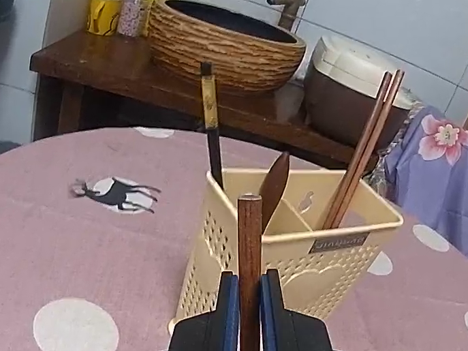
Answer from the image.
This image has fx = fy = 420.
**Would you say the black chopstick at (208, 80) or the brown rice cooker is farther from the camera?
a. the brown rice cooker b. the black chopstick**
a.

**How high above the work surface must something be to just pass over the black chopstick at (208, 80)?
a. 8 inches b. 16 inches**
a.

